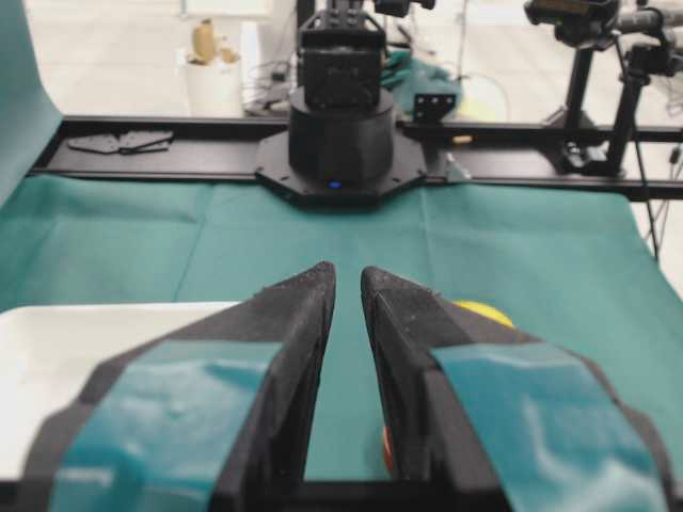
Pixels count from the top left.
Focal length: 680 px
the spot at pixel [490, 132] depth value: 93.4 cm
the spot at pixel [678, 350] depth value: 58.9 cm
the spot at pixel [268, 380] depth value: 8.6 cm
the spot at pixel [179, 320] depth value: 54.7 cm
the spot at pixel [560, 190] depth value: 84.6 cm
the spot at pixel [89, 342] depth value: 55.6 cm
